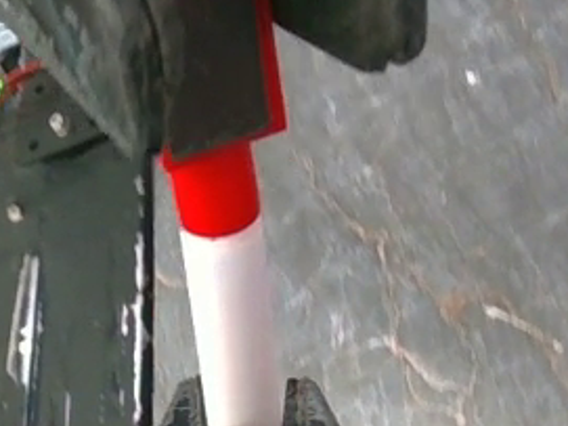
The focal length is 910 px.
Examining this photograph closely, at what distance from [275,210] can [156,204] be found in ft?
0.226

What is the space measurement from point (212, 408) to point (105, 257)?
13.33 inches

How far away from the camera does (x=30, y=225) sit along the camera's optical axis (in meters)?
0.474

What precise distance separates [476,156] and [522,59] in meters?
0.048

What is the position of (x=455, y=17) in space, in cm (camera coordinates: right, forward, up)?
(7.7, 41.5, 8.6)

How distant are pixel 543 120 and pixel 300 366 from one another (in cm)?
13.8

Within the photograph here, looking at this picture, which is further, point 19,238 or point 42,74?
point 42,74

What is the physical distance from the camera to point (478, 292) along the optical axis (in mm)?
342

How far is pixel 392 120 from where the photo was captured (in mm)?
403

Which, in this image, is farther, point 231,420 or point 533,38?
point 533,38

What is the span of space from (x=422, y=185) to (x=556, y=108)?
2.39 inches

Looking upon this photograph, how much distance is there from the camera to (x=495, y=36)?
1.310 ft

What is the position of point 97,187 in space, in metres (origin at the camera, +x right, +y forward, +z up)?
(-0.096, 0.466, 0.012)

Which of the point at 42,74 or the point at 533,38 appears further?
the point at 42,74

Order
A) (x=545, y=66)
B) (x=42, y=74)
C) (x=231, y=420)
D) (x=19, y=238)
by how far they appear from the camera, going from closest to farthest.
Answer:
(x=231, y=420) → (x=545, y=66) → (x=19, y=238) → (x=42, y=74)

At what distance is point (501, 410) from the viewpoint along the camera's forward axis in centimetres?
31.5

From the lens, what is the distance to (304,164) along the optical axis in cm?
41.3

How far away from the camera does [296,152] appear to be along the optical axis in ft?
1.376

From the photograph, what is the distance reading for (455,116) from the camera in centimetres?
38.8

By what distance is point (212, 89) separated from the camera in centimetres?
8.8

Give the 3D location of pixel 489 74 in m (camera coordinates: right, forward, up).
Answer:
(0.087, 0.391, 0.058)

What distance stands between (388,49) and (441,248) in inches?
11.29

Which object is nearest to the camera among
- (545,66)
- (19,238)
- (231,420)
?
(231,420)
